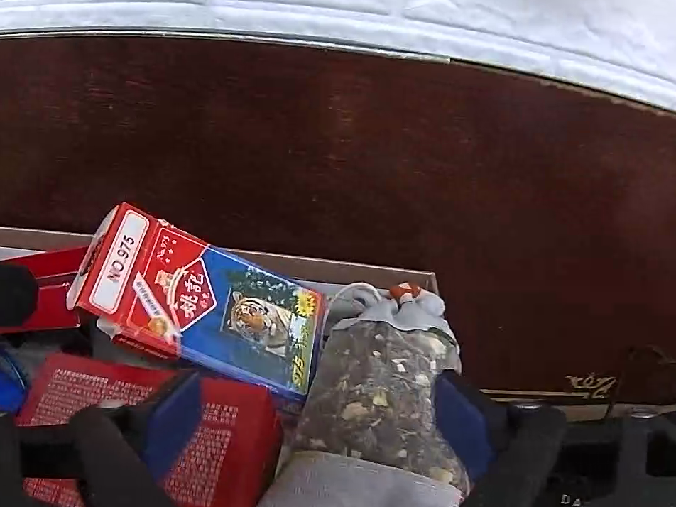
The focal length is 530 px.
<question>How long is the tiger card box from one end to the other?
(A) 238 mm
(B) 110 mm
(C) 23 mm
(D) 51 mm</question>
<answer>(B) 110 mm</answer>
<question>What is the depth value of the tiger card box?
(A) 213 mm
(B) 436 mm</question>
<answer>(A) 213 mm</answer>
